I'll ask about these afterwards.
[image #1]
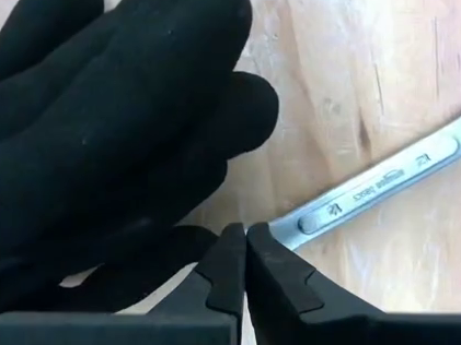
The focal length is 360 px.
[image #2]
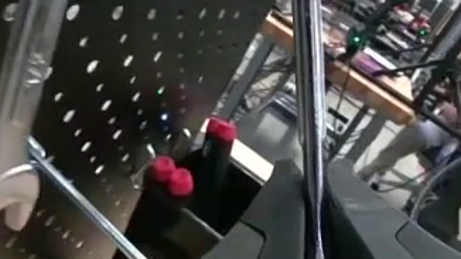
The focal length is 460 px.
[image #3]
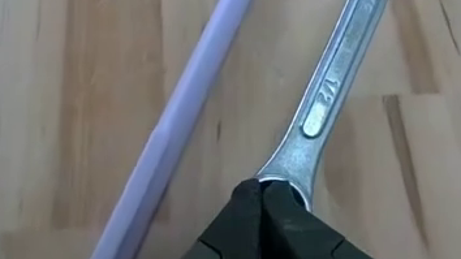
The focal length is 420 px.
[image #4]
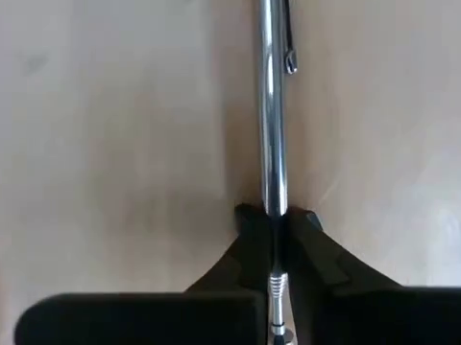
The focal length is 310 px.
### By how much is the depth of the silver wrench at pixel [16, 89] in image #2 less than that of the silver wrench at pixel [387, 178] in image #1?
0.022 meters

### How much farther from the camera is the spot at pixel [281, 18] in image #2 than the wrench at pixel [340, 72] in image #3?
1.889 meters

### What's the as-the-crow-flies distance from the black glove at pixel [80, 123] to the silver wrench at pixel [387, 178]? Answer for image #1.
about 0.094 meters

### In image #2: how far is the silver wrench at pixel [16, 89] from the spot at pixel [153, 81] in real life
about 0.163 meters

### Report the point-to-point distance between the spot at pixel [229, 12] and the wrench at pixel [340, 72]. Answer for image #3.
about 0.032 meters

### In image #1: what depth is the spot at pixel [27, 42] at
about 0.082 meters

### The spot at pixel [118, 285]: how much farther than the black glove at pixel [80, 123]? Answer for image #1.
about 0.040 meters

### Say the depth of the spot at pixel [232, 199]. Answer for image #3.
about 0.095 meters

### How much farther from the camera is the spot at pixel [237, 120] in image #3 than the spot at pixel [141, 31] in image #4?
0.033 meters

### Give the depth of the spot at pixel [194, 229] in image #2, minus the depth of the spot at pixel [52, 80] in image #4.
0.222 meters

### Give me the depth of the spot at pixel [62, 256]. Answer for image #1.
about 0.083 meters

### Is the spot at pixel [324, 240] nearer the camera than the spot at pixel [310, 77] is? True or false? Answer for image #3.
true

